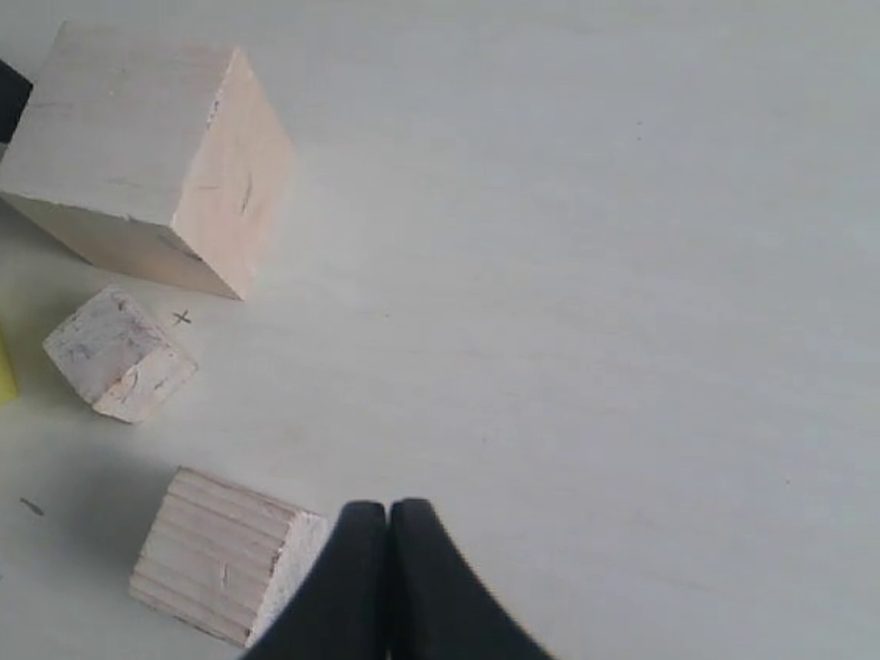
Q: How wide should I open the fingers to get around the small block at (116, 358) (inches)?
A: Close to 2.1 inches.
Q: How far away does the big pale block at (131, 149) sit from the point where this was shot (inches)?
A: Maybe 11.5 inches.
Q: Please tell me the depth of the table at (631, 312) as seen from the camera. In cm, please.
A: Depth: 32.4 centimeters.
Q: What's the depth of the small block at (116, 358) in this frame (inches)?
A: 12.4 inches.
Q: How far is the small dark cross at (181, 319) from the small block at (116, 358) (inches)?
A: Estimated: 2.0 inches.
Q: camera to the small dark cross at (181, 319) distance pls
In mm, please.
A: Depth: 359 millimeters.
